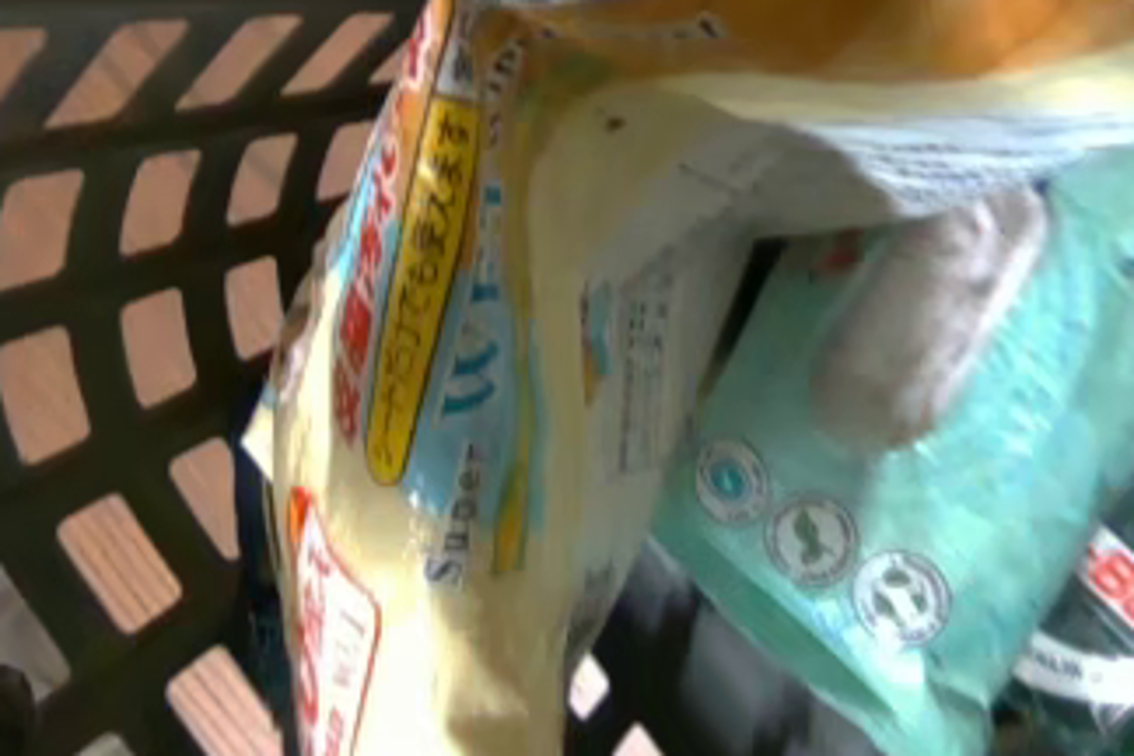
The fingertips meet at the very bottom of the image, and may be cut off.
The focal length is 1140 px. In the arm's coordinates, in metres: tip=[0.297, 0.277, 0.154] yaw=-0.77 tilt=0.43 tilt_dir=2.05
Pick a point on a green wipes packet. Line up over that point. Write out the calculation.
Green wipes packet: at (978, 348)
Where the gripper would land: (817, 391)
Gap right in the image ≈ 0.022 m
Gap up in the image ≈ 0.010 m
Image right, in the arm's axes = (cos(yaw), sin(yaw)) = (cos(-0.77), sin(-0.77)) = (0.718, -0.696)
Image up, in the arm's axes = (-sin(yaw), cos(yaw)) = (0.696, 0.718)
Move = gap right × image right + gap up × image up = 0.022 × (0.718, -0.696) + 0.010 × (0.696, 0.718) = (0.023, -0.008) m
Target = tip + move = (0.297, 0.277) + (0.023, -0.008) = (0.320, 0.269) m
Length of the move = √(0.023² + (-0.008)²) = 0.024 m
Lined up to begin with (within 0.02 m)? 0.024 ≥ 0.02, so no
